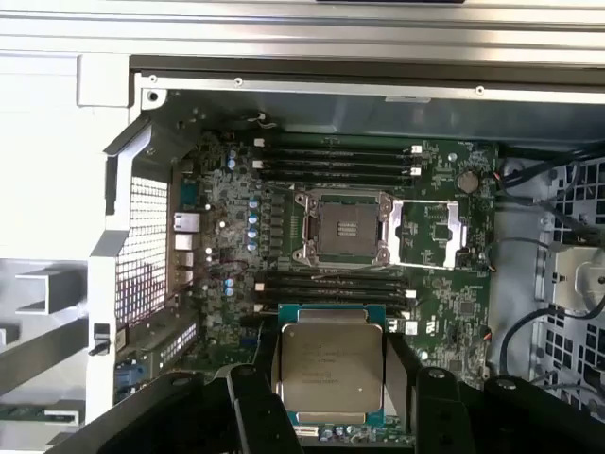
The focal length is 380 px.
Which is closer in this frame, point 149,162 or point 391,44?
point 391,44

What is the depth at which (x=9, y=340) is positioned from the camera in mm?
393

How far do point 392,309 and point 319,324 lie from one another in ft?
0.72

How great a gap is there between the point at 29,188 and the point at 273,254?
10.79 inches

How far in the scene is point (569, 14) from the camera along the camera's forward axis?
8.03 inches

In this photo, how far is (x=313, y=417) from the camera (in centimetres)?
15.7

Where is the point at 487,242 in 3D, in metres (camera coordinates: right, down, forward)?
(0.180, 0.011, 0.365)

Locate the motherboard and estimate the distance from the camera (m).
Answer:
(227,227), 0.367 m

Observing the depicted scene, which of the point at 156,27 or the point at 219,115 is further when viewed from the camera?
the point at 219,115

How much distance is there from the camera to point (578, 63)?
0.683 ft

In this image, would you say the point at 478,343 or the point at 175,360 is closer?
the point at 175,360

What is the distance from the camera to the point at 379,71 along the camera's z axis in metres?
0.21

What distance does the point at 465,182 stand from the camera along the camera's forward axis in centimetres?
35.8

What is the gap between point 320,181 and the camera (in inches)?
14.29

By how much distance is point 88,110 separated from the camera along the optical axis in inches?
8.64

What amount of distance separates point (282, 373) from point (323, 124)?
237mm

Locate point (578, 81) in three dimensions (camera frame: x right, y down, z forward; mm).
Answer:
(156, -85, 210)

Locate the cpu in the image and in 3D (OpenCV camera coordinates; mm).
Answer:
(331, 364), at (12, 56, 158)

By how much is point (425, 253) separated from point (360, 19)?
0.23 m
